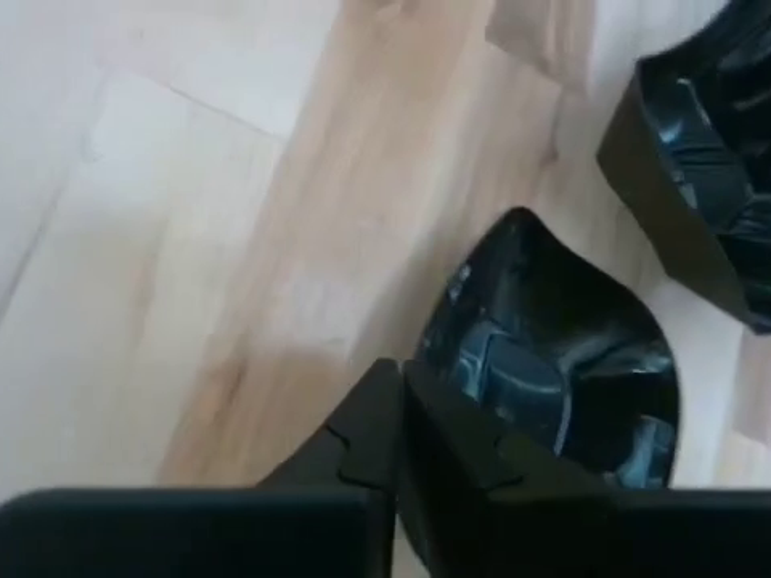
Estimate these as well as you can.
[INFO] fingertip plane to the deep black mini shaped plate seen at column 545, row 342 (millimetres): 20
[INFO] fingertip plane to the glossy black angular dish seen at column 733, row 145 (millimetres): 59
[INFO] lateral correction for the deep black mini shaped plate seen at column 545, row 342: right
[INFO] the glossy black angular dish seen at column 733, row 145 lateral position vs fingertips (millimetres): 100 right
